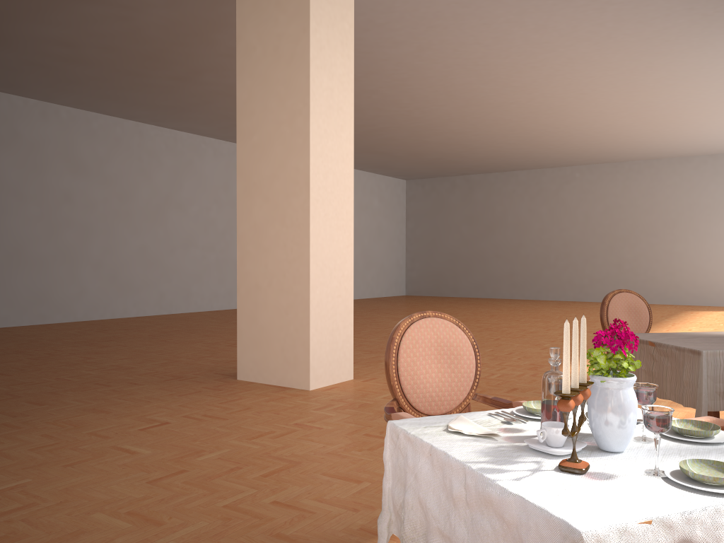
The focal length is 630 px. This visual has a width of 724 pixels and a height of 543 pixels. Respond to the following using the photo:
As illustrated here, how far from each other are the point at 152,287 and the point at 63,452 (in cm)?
996

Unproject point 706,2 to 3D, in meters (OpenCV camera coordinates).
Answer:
(3.81, -3.05, 6.92)

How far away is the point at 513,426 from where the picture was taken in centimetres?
167

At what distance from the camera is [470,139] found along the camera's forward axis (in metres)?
14.6

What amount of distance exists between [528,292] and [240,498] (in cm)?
1740

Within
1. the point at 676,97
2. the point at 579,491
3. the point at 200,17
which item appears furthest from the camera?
the point at 676,97

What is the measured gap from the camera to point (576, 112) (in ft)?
39.2

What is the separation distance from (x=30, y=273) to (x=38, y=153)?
84.6 inches

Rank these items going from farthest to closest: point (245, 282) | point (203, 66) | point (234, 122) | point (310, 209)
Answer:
point (234, 122)
point (203, 66)
point (245, 282)
point (310, 209)

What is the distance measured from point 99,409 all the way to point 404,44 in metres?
5.96

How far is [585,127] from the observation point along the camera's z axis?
43.6ft

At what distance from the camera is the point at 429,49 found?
848 cm

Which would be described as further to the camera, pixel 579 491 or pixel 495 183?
pixel 495 183

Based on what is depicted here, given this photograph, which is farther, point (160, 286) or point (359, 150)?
point (359, 150)

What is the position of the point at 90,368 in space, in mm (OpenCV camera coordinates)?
(-2863, 938, 6620)

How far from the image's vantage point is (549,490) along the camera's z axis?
1.20 metres

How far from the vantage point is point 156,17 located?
24.2ft

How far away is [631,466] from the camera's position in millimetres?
1337

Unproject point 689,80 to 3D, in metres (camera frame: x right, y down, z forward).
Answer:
(5.15, -3.13, 9.85)

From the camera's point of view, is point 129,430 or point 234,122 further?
point 234,122

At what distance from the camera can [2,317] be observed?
10.7 m

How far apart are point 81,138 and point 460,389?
11.5m

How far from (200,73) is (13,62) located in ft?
8.58
